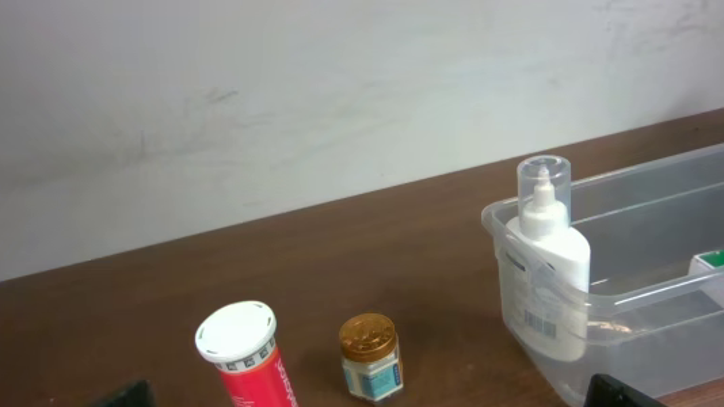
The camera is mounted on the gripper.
<question>From the camera's view, if the gripper moved a little rightward, would the space between it and the white bottle @ x=552, y=316 get smaller or larger?</question>
<answer>Smaller</answer>
<question>Suppose the white bottle @ x=552, y=316 were carried across to the other side of the gripper. Would the gripper then be to the right of it, as the camera sees it?</question>
<answer>Yes</answer>
<question>Would turning the camera to the left make the white cap @ x=239, y=327 drift toward the edge of the frame?</question>
<answer>No</answer>
